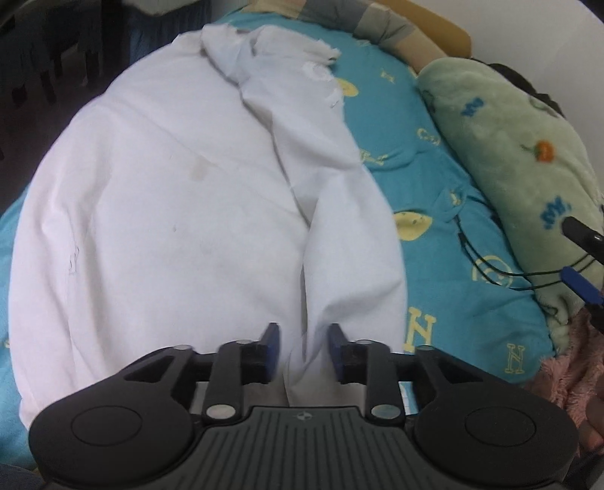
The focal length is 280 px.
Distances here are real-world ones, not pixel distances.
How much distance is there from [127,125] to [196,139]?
0.324 ft

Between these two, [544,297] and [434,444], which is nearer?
[434,444]

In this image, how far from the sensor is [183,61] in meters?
0.333

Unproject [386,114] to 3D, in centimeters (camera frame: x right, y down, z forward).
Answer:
(14.0, -26.2, 42.7)

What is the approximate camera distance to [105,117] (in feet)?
0.824

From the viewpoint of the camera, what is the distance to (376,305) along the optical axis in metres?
0.189

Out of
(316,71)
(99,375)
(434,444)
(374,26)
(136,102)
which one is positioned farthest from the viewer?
(374,26)

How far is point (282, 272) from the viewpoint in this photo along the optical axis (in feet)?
0.749

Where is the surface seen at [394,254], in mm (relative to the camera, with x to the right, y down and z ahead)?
(68, -7, 207)

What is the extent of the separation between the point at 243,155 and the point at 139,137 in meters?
0.126

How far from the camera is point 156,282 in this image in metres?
0.195

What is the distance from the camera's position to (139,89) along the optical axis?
0.286 m

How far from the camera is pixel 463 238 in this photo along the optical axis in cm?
37.1

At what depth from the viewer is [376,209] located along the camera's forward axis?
0.229 m

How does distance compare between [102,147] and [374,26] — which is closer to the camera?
[102,147]

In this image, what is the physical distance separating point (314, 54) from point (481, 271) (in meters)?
0.479

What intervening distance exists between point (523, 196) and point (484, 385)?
1.464 ft

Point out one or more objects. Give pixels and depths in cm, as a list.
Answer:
- white garment (181, 211): 22.8 cm
- teal bedsheet (427, 211): 34.7 cm
